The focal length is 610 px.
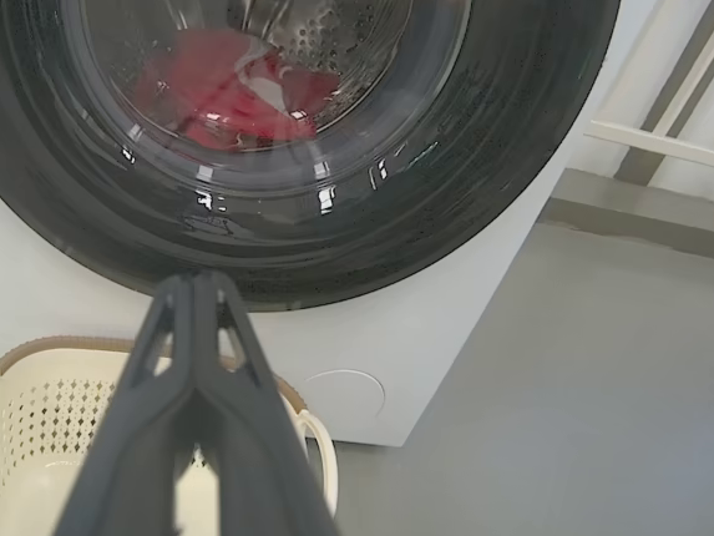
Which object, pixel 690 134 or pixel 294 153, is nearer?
pixel 294 153

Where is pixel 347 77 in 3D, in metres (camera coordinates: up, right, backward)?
(0.154, -0.006, -0.491)

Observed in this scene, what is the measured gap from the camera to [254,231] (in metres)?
0.468

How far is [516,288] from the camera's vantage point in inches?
45.36

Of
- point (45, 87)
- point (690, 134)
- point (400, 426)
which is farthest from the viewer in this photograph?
point (690, 134)

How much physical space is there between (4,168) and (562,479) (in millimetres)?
704

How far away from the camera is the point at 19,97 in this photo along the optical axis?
36.7cm

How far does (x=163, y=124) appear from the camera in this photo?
0.477 metres

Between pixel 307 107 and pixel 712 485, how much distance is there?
28.62 inches

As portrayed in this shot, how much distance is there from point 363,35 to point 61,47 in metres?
0.229

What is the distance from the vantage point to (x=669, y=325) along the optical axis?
4.019 feet

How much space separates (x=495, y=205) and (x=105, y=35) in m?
0.315

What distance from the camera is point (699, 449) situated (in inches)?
37.32

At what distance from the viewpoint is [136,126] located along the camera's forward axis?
44.5cm

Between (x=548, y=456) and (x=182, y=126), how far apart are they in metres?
0.601

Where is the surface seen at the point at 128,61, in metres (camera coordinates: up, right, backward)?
(0.156, -0.170, -0.427)

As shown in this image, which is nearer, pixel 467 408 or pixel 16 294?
pixel 16 294

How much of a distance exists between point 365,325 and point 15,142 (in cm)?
35.2

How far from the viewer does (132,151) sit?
0.438m

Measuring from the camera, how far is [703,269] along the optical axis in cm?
150.1

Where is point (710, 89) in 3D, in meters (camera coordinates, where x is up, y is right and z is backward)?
(0.370, 0.712, -1.367)

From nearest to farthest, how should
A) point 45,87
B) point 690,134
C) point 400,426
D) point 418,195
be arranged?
point 45,87, point 418,195, point 400,426, point 690,134

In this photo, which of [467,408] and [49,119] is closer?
[49,119]
